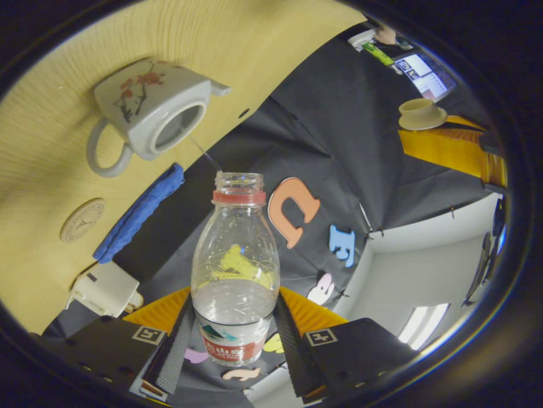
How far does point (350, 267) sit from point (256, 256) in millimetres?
1497

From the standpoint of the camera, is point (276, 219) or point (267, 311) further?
point (276, 219)

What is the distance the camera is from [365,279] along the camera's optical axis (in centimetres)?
262.8

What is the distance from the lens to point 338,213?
1.25 m

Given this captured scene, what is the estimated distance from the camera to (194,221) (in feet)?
2.14

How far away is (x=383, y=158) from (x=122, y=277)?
4.711 ft

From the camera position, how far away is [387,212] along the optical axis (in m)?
1.34

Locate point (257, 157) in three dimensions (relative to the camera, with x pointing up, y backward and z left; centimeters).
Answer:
(25.8, -87.0, 6.6)

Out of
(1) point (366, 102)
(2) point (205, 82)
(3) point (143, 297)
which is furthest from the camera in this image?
(1) point (366, 102)

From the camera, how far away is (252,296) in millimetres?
96

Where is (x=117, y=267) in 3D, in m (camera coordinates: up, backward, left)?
(-0.255, -0.424, 0.519)

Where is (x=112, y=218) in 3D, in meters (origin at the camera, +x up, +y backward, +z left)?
(-0.036, -0.299, 0.360)

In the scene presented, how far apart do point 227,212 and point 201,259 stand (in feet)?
0.12

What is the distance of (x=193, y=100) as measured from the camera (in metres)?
0.12

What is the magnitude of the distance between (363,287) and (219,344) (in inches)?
129.81

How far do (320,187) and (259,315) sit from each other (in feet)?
3.64

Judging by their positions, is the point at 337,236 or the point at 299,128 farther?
the point at 337,236

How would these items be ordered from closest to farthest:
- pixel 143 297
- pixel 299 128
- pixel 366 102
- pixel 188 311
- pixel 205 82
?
pixel 188 311 < pixel 205 82 < pixel 143 297 < pixel 366 102 < pixel 299 128

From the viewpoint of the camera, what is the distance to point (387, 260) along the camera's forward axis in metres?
2.61

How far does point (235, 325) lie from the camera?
0.09 m

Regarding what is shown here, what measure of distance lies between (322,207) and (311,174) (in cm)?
24.6

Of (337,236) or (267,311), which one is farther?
(337,236)

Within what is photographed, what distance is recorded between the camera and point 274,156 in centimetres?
94.0
